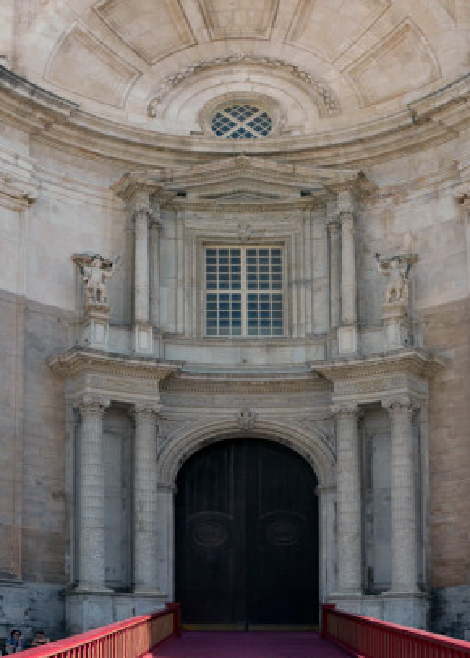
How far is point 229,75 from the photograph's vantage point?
109 feet

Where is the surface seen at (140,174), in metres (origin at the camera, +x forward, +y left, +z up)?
(30.19, 2.20, 3.59)

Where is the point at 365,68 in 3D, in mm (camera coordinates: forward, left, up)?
(31952, -3221, 6418)

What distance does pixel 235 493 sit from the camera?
30156 millimetres

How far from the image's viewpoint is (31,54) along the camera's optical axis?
1184 inches

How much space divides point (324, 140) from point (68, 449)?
9.63 meters

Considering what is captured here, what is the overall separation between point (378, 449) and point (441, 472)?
5.44 ft

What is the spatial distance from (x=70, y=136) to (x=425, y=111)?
26.7 ft

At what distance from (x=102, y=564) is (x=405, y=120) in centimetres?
1202

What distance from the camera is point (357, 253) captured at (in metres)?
30.3

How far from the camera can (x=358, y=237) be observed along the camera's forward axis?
1199 inches

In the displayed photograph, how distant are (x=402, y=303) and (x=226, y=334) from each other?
456 cm

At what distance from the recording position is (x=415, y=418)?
2838 cm

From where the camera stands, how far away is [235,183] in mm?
31244

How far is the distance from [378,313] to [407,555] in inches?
226

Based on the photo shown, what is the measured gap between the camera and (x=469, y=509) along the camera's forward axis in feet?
89.5

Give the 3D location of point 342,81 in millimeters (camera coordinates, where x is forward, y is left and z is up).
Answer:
(32313, -2689, 6163)

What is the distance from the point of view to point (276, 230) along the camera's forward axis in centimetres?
3137
